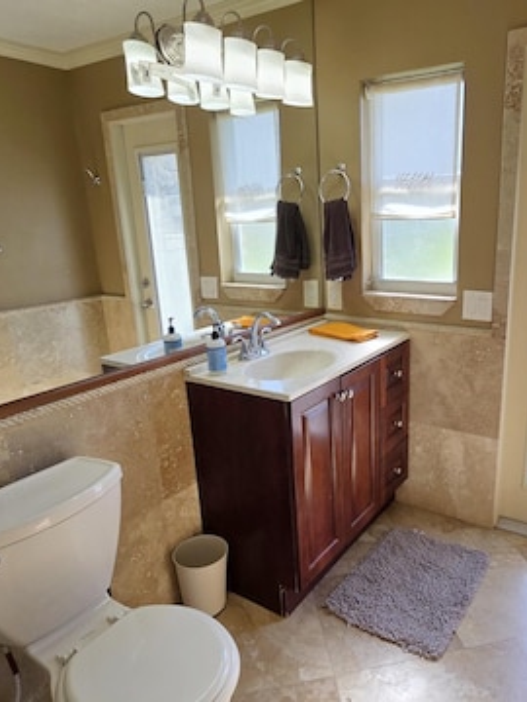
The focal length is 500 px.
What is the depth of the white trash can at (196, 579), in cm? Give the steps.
Edges: (210, 534), (211, 616)
True span ~ 30.2 cm
Apparent span = sqrt((211 - 210)**2 + (616 - 534)**2) = 82 px
Depth = focal length * true span / apparent span = 500 * 30.2 / 82 = 184.1 cm
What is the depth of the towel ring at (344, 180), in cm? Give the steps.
Edges: (341, 163), (342, 199)
True span ~ 16.9 cm
Apparent span = sqrt((342 - 341)**2 + (199 - 163)**2) = 36 px
Depth = focal length * true span / apparent span = 500 * 16.9 / 36 = 234.7 cm
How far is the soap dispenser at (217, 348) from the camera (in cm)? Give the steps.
Edges: (215, 323), (217, 373)
True span ~ 18.0 cm
Apparent span = sqrt((217 - 215)**2 + (373 - 323)**2) = 50 px
Depth = focal length * true span / apparent span = 500 * 18.0 / 50 = 180.0 cm
